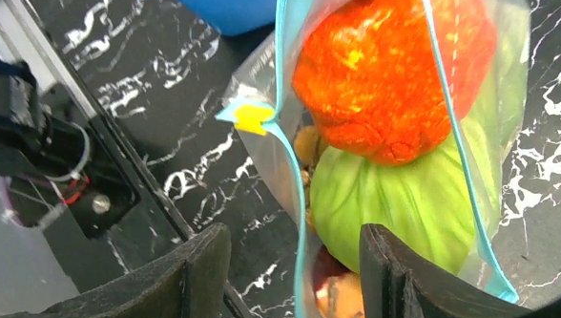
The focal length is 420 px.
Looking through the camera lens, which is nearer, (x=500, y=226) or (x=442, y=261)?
(x=442, y=261)

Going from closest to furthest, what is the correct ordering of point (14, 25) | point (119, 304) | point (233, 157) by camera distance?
1. point (119, 304)
2. point (233, 157)
3. point (14, 25)

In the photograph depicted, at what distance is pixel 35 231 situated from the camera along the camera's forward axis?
0.472 metres

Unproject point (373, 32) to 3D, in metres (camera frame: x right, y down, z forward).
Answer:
(0.030, -0.040, 0.133)

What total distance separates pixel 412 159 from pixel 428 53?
0.041 metres

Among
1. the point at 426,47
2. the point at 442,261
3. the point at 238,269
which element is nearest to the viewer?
the point at 426,47

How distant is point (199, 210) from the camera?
0.413m

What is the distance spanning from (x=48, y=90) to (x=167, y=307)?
20.54 inches

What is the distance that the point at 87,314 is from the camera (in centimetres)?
7.4

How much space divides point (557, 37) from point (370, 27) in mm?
311

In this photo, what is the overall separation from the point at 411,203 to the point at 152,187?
33.0cm

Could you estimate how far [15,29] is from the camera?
58.1 cm

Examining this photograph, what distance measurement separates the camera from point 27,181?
49.5cm

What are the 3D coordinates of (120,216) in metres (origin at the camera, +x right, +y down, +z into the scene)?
(-0.164, 0.060, 0.440)

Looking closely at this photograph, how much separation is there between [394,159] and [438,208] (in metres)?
0.031

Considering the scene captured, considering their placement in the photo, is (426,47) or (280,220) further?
(280,220)

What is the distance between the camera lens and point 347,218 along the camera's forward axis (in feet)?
0.586

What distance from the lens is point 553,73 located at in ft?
1.114

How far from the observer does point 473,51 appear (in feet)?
0.463

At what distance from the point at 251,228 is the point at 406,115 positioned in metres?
0.268

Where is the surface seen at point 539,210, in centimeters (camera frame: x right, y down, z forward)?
(20.9, 4.1, 31.3)

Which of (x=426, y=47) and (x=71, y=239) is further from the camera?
(x=71, y=239)

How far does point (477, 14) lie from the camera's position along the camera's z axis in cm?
14.0
